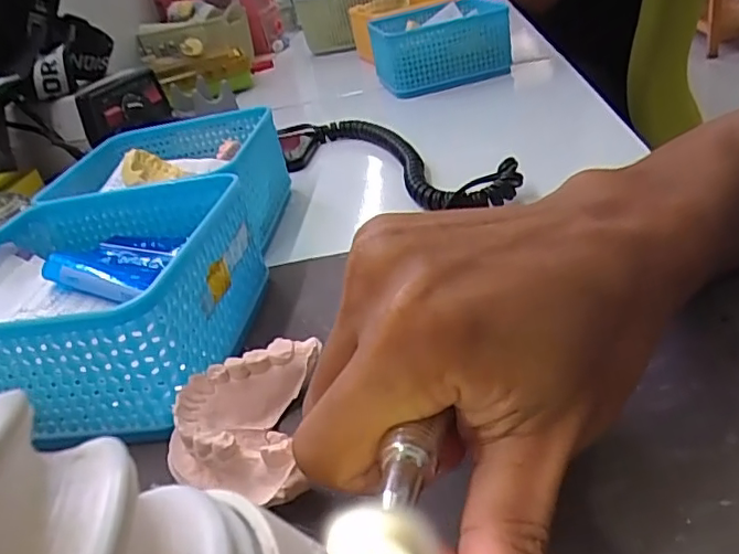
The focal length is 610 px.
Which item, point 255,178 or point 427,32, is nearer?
point 255,178

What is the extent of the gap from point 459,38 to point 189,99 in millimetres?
340

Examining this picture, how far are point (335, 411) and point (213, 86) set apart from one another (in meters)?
0.702

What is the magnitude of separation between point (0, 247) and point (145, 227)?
7.1cm

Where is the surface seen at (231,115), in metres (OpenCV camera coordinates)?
(-0.102, -0.119, 0.453)

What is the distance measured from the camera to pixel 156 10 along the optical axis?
1.085m

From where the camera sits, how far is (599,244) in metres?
0.167

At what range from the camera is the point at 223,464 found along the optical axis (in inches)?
8.14

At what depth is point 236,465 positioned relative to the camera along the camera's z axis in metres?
0.207

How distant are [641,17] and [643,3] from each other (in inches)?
0.96

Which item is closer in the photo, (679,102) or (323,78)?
(323,78)

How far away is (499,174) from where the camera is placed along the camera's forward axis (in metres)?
0.380

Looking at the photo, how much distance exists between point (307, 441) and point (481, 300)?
0.180ft

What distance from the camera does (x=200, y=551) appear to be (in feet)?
0.200

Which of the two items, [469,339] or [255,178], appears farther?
[255,178]

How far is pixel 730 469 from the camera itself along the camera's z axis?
187 millimetres

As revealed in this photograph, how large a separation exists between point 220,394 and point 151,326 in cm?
3.7

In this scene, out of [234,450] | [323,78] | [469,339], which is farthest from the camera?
[323,78]

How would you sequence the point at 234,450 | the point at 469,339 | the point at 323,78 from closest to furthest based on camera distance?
the point at 469,339, the point at 234,450, the point at 323,78

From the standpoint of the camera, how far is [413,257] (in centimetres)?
15.1

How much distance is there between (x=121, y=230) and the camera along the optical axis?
0.348m

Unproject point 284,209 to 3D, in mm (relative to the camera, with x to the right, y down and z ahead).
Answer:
(-61, -49, 440)

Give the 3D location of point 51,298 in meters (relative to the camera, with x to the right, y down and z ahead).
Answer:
(-0.154, 0.010, 0.297)
